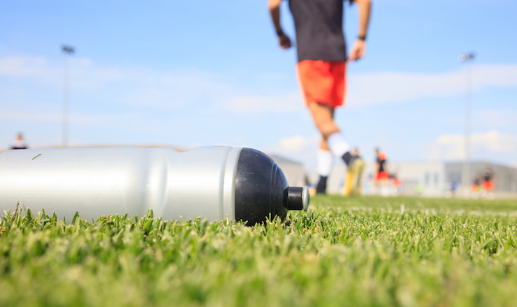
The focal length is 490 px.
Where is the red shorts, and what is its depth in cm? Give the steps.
Pixel: (322, 82)
Opposite edges: (297, 64), (344, 96)
Size in pixels = √((344 − 297)² + (96 − 64)²) = 57 px
Actual size ≈ 46.0 cm
Distance = focal length × actual size ÷ size in pixels = 490 × 46.0 ÷ 57 = 395.4 cm
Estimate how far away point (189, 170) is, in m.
2.524
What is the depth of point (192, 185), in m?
2.511
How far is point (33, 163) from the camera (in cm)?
258.6
